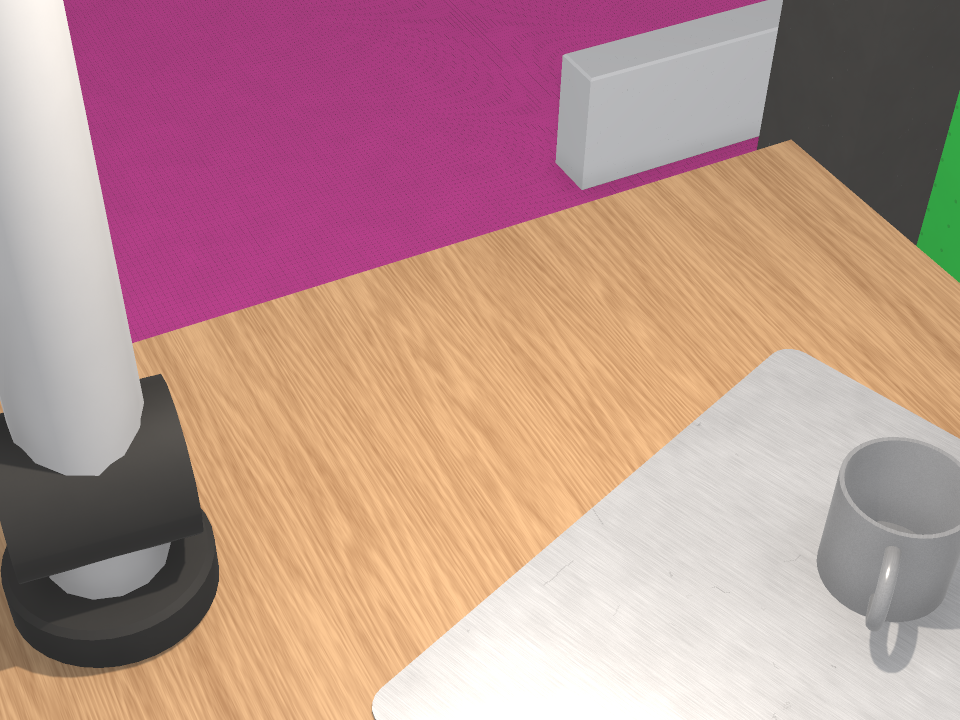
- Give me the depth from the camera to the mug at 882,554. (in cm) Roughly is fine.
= 88
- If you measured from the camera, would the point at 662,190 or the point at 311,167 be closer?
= point at 662,190
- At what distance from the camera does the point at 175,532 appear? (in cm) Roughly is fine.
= 85
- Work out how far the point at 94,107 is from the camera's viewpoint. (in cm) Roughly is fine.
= 268
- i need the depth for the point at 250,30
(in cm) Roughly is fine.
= 289
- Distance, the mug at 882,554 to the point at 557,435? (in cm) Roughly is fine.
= 25
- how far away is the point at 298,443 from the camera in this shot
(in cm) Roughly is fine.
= 102
